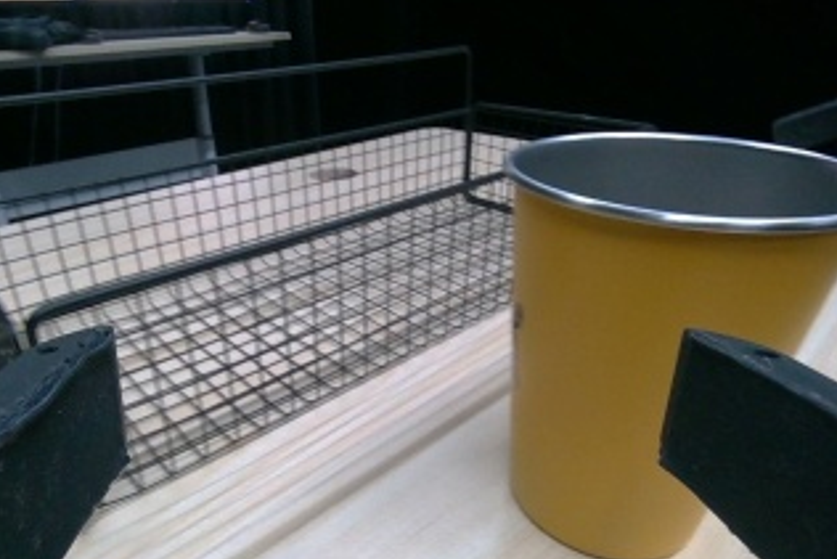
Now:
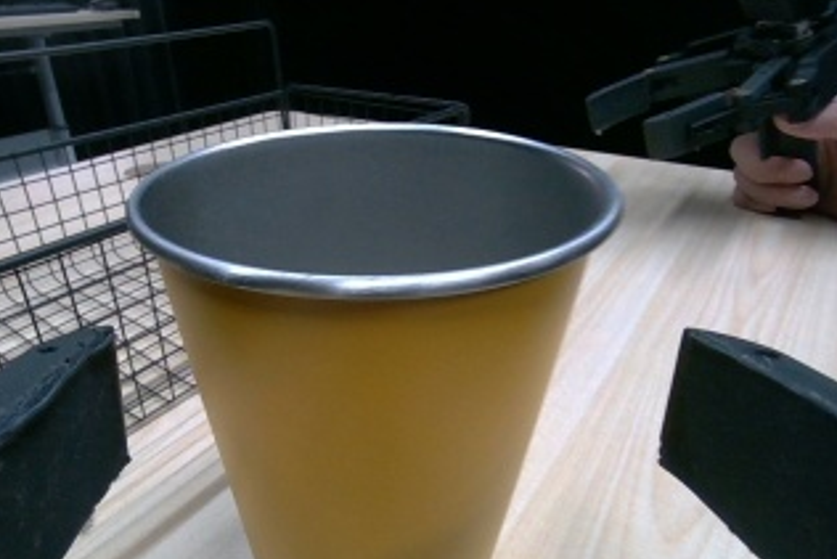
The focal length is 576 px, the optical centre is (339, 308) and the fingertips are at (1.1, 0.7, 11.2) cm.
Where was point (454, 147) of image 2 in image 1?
[720, 153]
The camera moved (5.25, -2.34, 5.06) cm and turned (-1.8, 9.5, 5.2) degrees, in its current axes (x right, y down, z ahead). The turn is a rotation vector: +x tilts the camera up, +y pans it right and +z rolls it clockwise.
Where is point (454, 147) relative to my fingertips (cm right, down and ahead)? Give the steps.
Same point in image 1: (720, 153)
Lens distortion: small
Corrected for the turn = (720, 153) rotated by (1.8, -9.5, -5.2) degrees = (583, 120)
Parallax in x = 583 - 454 = 129 px
Pixels from centre = 583 - 339 = 244 px
Depth = (focal length * move right - pixels from centre * move ahead) / parallax = (576 * 5.25 - 244 * 5.06) / 129 = (3024 - 1234.64) / 129 = 1789.36 / 129 = 13.9 cm
Right of the camera = (x - centre x) * depth / focal length = (454 - 339) * 13.9 / 576 = 2.8 cm
Down from the camera = (y - centre y) * depth / focal length = (147 - 308) * 13.9 / 576 = -3.9 cm
Offset = (right, down, depth) - fingertips = (2.8, -3.9, 13.9) - (1.1, 0.7, 11.2) = (1.7, -4.6, 2.7) cm
Between the fingers? no
